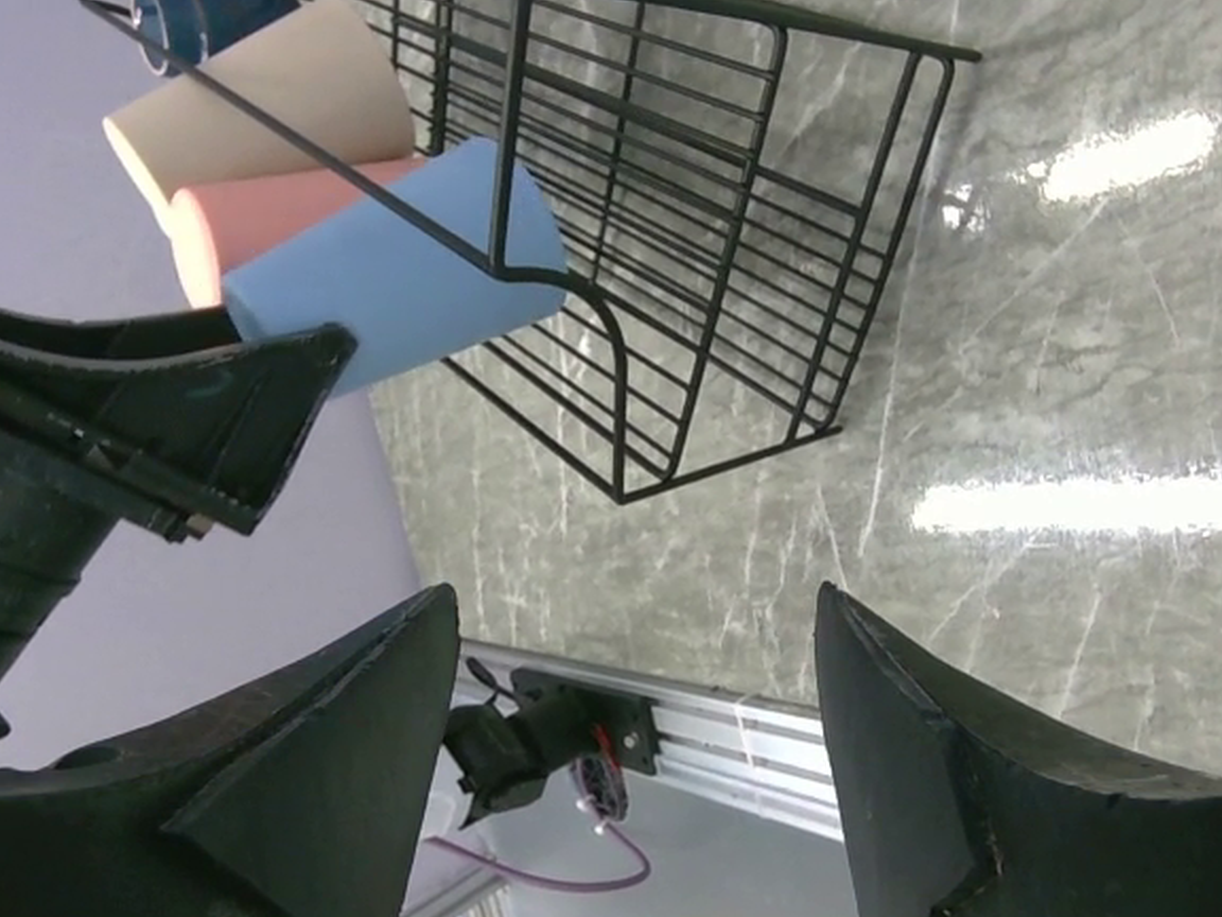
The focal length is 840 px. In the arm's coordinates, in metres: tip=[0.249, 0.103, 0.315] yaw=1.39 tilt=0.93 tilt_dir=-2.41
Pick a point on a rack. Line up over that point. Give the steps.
Rack: pixel (665, 255)
Going straight down, the gripper lands at: (1189, 365)
Gap right in the picture ≈ -0.308 m
Gap up in the picture ≈ 0.027 m
Picture right, in the arm's axes = (cos(yaw), sin(yaw)) = (cos(1.39), sin(1.39)) = (0.180, 0.984)
Picture up, in the arm's axes = (-sin(yaw), cos(yaw)) = (-0.984, 0.180)
Move = gap right × picture right + gap up × picture up = -0.308 × (0.180, 0.984) + 0.027 × (-0.984, 0.180) = (-0.082, -0.298) m
New position = tip + move = (0.249, 0.103) + (-0.082, -0.298) = (0.167, -0.195) m
Length of the move = √((-0.082)² + (-0.298)²) = 0.309 m
Lined up before moving (within 0.02 m)? 0.309 ≥ 0.02, so no
